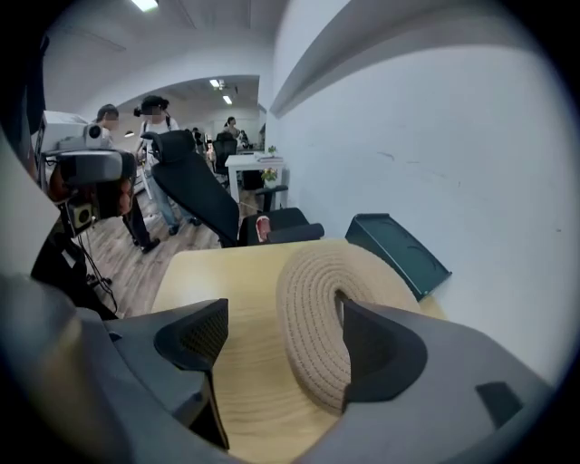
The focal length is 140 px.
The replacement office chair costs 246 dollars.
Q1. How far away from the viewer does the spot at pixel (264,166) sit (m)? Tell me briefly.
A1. Its depth is about 1.165 meters.

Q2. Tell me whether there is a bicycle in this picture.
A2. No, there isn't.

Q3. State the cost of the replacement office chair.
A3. The replacement office chair costs 246 dollars.

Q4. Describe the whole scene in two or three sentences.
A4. A wide-angle view shows two dark gripper fingers over a pale wooden table, around a beige coiled woven object, with a dark green tray leaning near the white wall. Beyond the table is a black office chair with a reddish item on its seat. Several people stand farther back in a bright room with a wood-look floor and ceiling lights.

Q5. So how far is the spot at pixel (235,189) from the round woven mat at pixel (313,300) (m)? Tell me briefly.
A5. It comes to 1.369 meters.

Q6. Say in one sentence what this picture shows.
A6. A gripper reaches over a light wooden table toward a beige woven item, with a dark green tray beside it and an office-like room behind.

